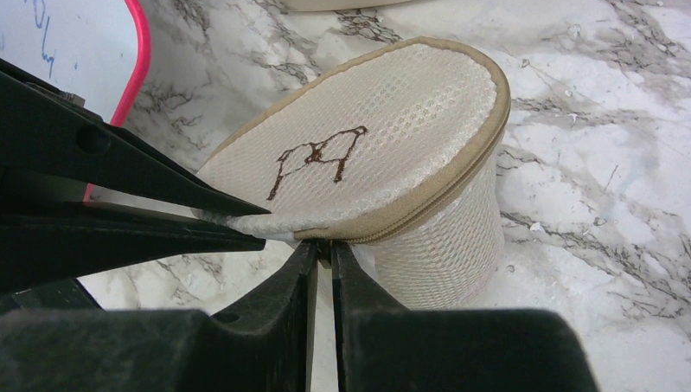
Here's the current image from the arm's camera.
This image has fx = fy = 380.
If you stretched a string from the laundry bag at (378,144) straight to the spot at pixel (654,330), how long would it be? Answer in a sentence.
Answer:
The straight-line distance between the laundry bag at (378,144) and the spot at pixel (654,330) is 0.250m.
Which sits closer to the camera, the spot at pixel (546,250) or the laundry bag at (378,144), in this frame? Answer in a sentence.
Answer:
In this photo, of the spot at pixel (546,250) and the laundry bag at (378,144), the one closer to the camera is the laundry bag at (378,144).
Please estimate how far the spot at pixel (540,343) lies from the spot at pixel (236,54). Answer in a sentence.
Answer:
The actual distance between the spot at pixel (540,343) and the spot at pixel (236,54) is close to 0.398m.
What is the distance between the camera and the spot at pixel (205,38)? Answer in a sentence.
Answer:
The distance from the camera to the spot at pixel (205,38) is 0.390m.
